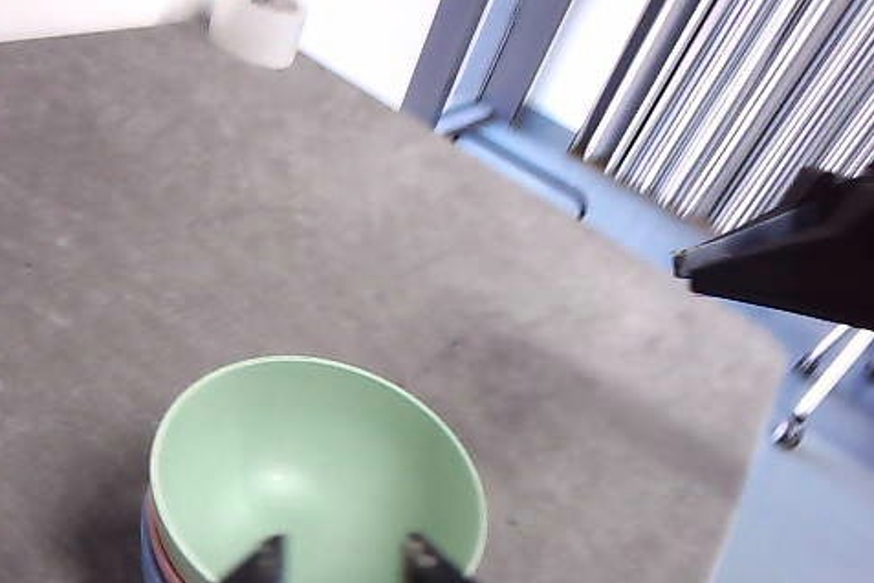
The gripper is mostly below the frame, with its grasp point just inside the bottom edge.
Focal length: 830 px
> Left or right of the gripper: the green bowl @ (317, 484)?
Left!
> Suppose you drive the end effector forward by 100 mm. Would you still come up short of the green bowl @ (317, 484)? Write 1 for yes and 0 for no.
1
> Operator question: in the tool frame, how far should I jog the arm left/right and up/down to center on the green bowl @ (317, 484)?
Left: 15 mm, then down: 124 mm
